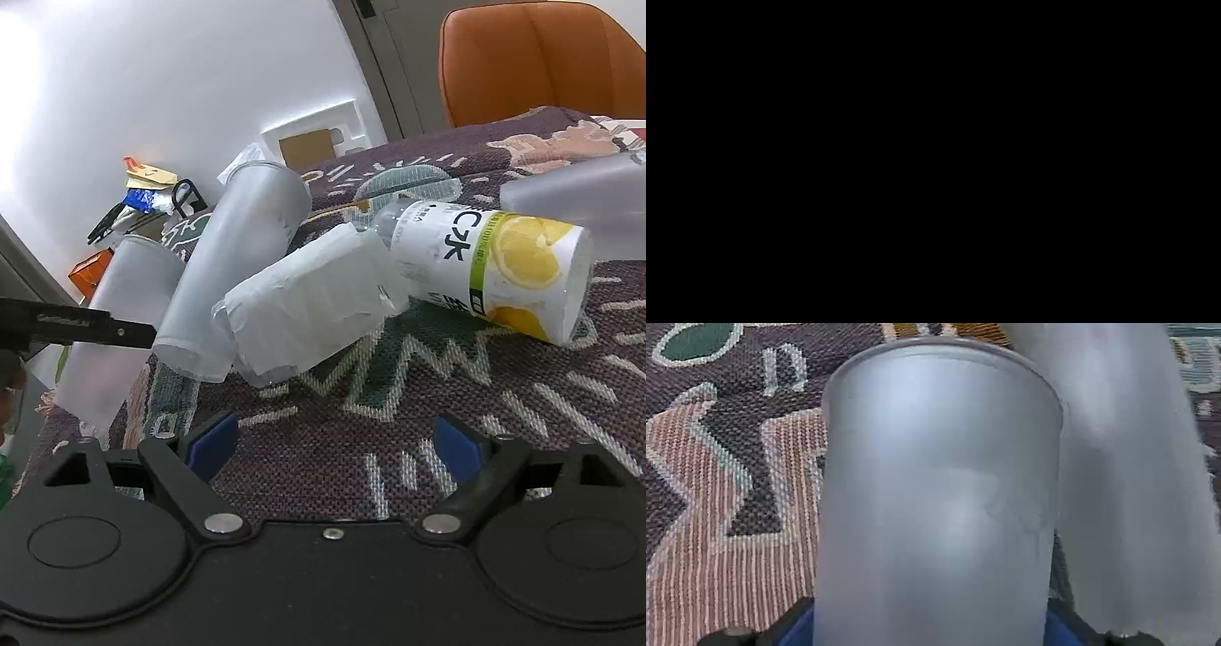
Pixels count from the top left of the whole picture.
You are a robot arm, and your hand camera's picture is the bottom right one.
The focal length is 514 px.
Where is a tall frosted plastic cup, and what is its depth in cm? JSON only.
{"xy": [934, 524], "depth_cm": 11.6}
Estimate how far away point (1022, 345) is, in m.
0.213
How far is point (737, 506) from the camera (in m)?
0.212
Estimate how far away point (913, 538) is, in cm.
11.6
